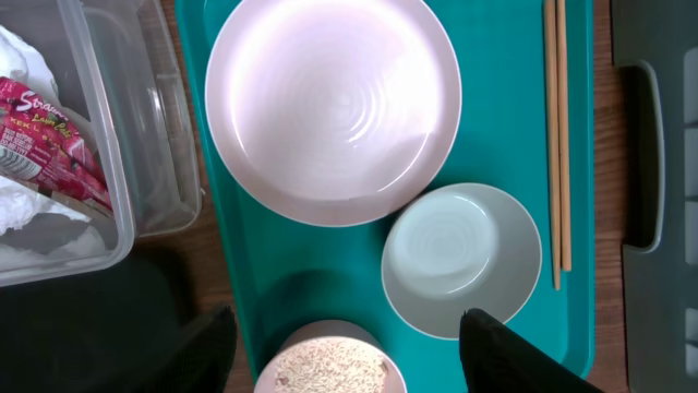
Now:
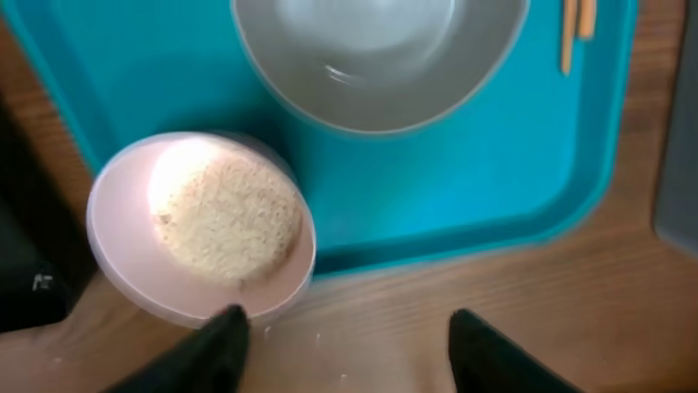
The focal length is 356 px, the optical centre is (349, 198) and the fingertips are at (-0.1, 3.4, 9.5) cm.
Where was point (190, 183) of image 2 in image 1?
[307, 355]
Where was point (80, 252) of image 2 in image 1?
out of view
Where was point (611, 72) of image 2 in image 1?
[585, 292]
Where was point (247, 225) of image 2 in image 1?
[346, 388]
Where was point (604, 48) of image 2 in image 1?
[579, 277]
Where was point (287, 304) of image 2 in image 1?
out of view
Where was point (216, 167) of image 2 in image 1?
[328, 344]
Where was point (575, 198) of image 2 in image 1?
[572, 368]
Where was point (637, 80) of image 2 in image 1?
[601, 292]
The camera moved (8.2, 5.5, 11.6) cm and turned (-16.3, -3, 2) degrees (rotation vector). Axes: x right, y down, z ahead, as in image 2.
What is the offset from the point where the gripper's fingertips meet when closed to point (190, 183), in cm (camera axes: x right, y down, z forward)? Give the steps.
Same point in image 1: (307, 355)
Lens distortion: small
Without the rotation = (307, 355) rotated by (16.3, 3, -2) degrees = (332, 245)
Parallax in x = 332 - 190 = 142 px
Pixels from centre = 332 - 349 = -17 px
Depth = (focal length * move right - pixels from centre * move ahead) / parallax = (356 * 8.2 - (-17) * 11.6) / 142 = (2919.2 - (-197.2)) / 142 = 3116.4 / 142 = 21.9 cm
Right of the camera = (x - centre x) * depth / focal length = (190 - 349) * 21.9 / 356 = -9.8 cm
Down from the camera = (y - centre y) * depth / focal length = (183 - 198) * 21.9 / 356 = -0.9 cm
Offset = (right, down, depth) - fingertips = (-9.8, -0.9, 21.9) - (-0.1, 3.4, 9.5) = (-9.7, -4.3, 12.4) cm
Between the fingers? no
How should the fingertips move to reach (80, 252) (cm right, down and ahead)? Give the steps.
Same point in image 1: out of view, so can't triangulate
Estimated depth: about 23.3 cm
Right of the camera: about -17.9 cm
Down from the camera: about 3.6 cm
Offset = (right, down, depth) - fingertips = (-17.9, 3.6, 23.3) - (-0.1, 3.4, 9.5) = (-17.8, 0.2, 13.8) cm
Between the fingers? no
